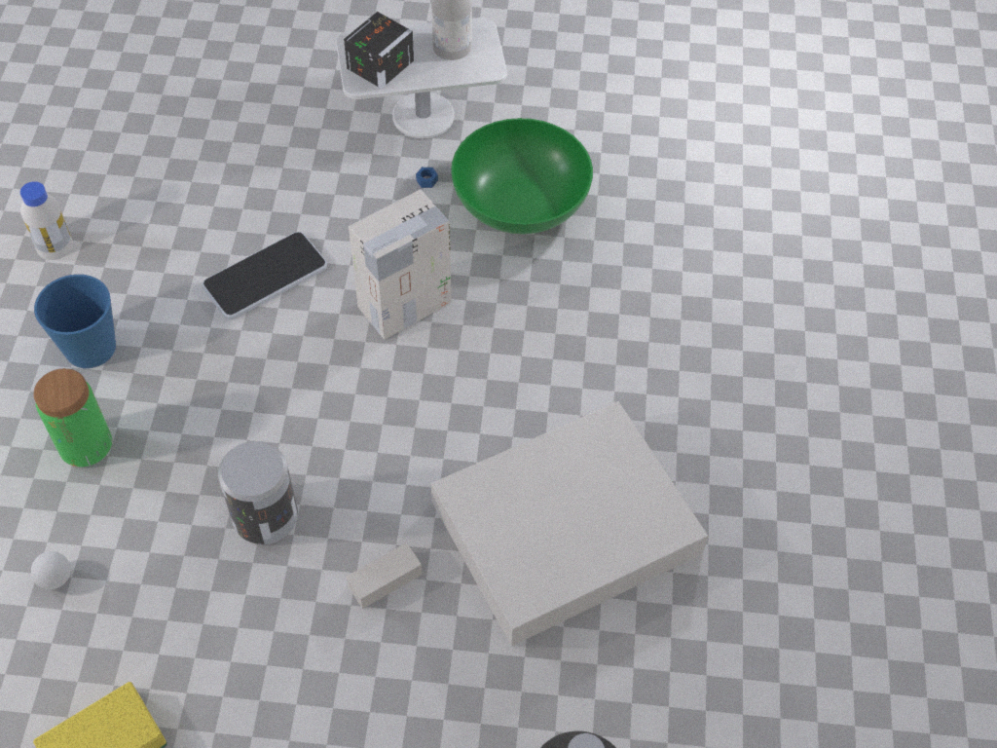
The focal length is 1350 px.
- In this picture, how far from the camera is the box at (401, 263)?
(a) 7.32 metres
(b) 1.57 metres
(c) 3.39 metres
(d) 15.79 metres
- (b) 1.57 metres
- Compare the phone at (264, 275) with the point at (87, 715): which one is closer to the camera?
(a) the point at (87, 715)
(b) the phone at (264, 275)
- (a) the point at (87, 715)
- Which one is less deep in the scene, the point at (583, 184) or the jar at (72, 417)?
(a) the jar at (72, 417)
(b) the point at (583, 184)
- (a) the jar at (72, 417)
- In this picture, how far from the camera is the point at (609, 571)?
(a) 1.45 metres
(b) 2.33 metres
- (a) 1.45 metres
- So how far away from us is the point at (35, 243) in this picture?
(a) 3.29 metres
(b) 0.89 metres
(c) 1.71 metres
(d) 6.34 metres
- (c) 1.71 metres
